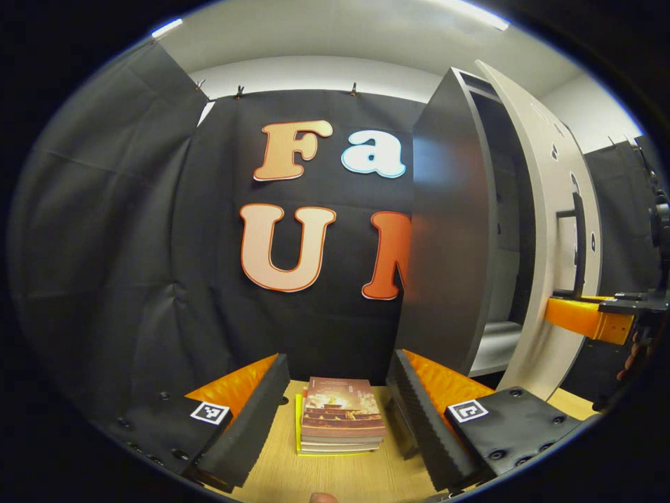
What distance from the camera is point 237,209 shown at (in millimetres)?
726

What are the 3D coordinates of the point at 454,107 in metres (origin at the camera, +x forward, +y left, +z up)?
(0.299, -0.221, 0.311)

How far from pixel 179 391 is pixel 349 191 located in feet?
3.507

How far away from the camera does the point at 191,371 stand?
651mm

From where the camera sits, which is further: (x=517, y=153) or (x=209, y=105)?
(x=209, y=105)

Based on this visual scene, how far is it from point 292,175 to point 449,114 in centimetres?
53.9

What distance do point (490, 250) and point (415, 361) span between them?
0.662 ft

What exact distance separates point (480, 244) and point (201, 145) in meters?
0.963

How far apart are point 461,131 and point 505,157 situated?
45.9cm

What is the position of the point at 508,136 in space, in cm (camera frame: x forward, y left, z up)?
(42.1, -49.4, 38.2)

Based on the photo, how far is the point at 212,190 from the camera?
72.5cm

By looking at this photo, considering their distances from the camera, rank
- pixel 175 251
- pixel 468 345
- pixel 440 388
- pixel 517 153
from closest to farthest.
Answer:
pixel 440 388, pixel 468 345, pixel 517 153, pixel 175 251

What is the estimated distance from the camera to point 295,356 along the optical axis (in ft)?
2.302

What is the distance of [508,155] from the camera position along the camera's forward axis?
535mm

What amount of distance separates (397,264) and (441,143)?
0.423 meters

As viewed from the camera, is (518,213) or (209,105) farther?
(209,105)

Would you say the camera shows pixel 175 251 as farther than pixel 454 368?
Yes

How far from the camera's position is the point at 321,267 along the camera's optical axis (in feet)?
2.297

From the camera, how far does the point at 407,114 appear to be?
2.464ft

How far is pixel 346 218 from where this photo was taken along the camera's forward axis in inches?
27.80

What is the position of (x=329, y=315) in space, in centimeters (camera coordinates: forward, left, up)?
(69.4, 1.9, -22.7)

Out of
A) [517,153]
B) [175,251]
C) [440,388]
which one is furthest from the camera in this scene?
[175,251]

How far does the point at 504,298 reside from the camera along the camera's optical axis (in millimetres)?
533
